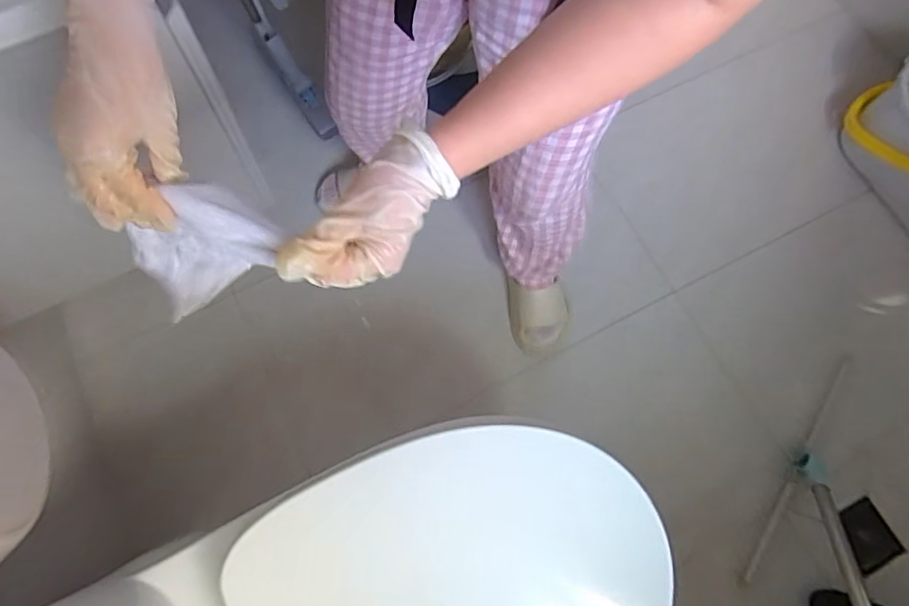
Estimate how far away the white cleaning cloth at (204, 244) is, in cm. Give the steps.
Edges: (143, 271), (252, 209)
True size ≈ 9.4 cm
Apparent size = √((252 − 143)² + (271 − 209)²) = 125 px
Focal length ≈ 580 px
Depth = focal length × true size / apparent size = 580 × 9.4 / 125 = 43.6 cm
